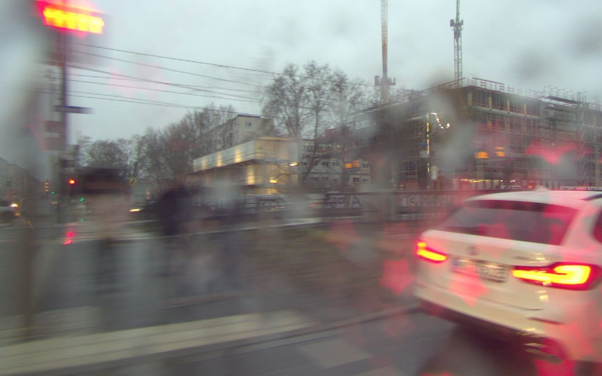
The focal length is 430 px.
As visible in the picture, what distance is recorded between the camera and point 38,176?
7322 centimetres

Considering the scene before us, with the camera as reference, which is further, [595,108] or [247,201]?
[595,108]

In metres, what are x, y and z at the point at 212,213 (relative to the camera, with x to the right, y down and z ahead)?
(-1.20, 0.32, 5.77)

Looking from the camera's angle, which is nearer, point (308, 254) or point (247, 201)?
point (247, 201)

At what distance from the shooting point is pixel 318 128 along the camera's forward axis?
6407 centimetres

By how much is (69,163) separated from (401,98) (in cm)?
5626

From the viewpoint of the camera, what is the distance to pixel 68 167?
235 inches

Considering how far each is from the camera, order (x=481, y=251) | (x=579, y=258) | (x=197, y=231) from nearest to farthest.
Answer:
(x=481, y=251)
(x=579, y=258)
(x=197, y=231)

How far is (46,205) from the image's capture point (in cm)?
4365

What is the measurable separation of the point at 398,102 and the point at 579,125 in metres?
36.7

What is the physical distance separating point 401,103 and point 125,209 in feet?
187

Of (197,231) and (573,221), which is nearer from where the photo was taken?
(573,221)

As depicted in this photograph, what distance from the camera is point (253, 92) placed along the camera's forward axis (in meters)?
13.0

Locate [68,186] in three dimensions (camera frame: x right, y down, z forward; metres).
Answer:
(-3.27, -0.02, 6.04)

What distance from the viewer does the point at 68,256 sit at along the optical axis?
5.90m

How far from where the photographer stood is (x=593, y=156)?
23.1 m

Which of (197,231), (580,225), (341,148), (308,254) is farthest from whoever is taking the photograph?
(341,148)

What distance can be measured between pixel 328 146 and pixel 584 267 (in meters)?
62.8

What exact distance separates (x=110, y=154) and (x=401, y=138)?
189ft

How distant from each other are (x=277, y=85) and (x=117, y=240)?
7.70m

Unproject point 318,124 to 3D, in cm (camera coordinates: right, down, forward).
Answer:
(264, -924, 6442)

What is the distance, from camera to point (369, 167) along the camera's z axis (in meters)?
78.0

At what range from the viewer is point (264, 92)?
1256 centimetres
